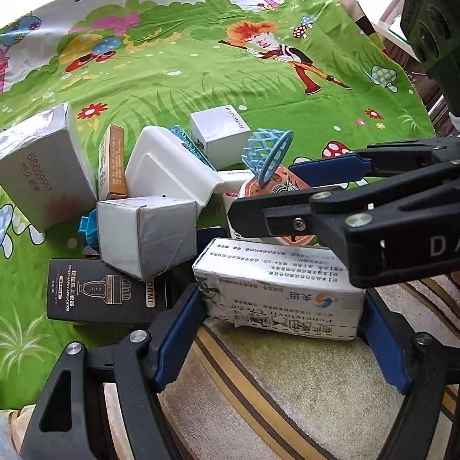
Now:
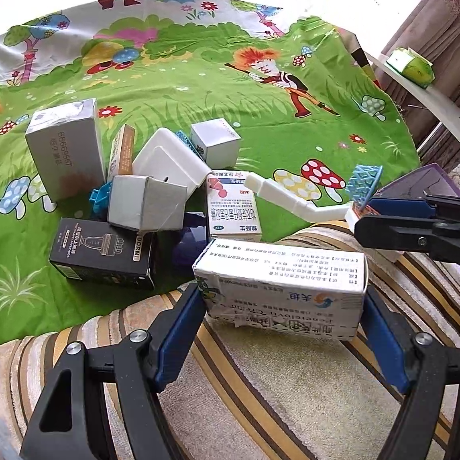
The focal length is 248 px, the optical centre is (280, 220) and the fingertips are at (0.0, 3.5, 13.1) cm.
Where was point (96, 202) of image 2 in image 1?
[88, 234]
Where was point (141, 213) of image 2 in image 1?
[139, 256]
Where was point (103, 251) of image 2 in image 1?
[108, 299]
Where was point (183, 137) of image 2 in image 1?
[180, 133]
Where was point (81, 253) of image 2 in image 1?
[82, 305]
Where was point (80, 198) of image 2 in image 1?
[70, 224]
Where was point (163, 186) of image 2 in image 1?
[160, 213]
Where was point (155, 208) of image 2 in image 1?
[156, 243]
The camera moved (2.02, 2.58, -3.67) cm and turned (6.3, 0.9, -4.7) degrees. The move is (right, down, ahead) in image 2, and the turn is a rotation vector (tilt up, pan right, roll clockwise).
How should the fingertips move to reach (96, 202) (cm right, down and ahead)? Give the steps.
Same point in image 1: (88, 234)
Lens distortion: too large to triangulate
Depth ≈ 15.2 cm
Right of the camera ≈ -14.1 cm
Down from the camera ≈ -1.4 cm
Offset = (right, down, depth) − fingertips = (-14.1, -1.4, 15.2) − (0.0, 3.5, 13.1) = (-14.1, -4.9, 2.1) cm
Would closing now pinch that exact spot? no
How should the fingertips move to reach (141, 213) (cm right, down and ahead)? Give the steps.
Same point in image 1: (139, 256)
Lens distortion: large, but it mostly cancels out here
Without the rotation = (139, 256) rotated by (-6.3, -0.9, 4.7) degrees = (127, 273)
Parallax in y = 273 − 213 = 60 px
Pixels from centre = 273 − 220 = 53 px
Depth = (focal length × move down − pixels from centre × move ahead) ÷ parallax = (248 × 2.58 − 53 × (-3.67)) ÷ 60 = (639.84 − (-194.51)) ÷ 60 = 834.35 ÷ 60 = 13.9 cm
Right of the camera ≈ -8.7 cm
Down from the camera ≈ -0.5 cm
Offset = (right, down, depth) − fingertips = (-8.7, -0.5, 13.9) − (0.0, 3.5, 13.1) = (-8.7, -4.0, 0.8) cm
Would closing now pinch that exact spot? no
